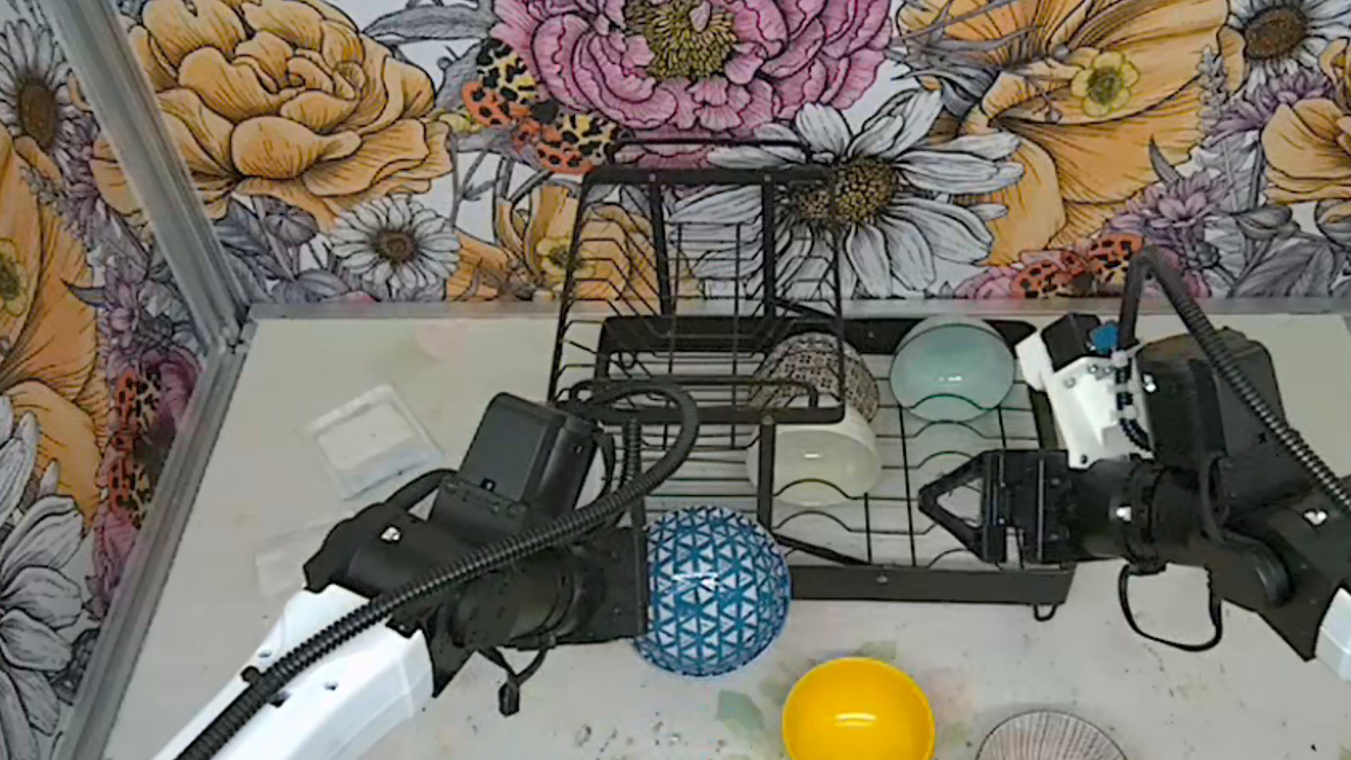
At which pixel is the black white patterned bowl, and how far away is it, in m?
(836, 378), 0.855 m
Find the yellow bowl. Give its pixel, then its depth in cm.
(860, 730), 92.1 cm
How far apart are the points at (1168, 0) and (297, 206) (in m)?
0.820
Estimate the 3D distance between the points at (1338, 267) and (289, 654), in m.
1.126
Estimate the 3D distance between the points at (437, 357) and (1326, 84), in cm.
86.6
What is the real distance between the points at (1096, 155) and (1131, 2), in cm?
15.6
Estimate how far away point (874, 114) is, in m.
1.105
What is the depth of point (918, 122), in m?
1.112
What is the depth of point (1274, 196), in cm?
118.2
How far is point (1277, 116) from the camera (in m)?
1.107
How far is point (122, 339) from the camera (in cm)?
109.8
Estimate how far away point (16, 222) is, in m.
0.934
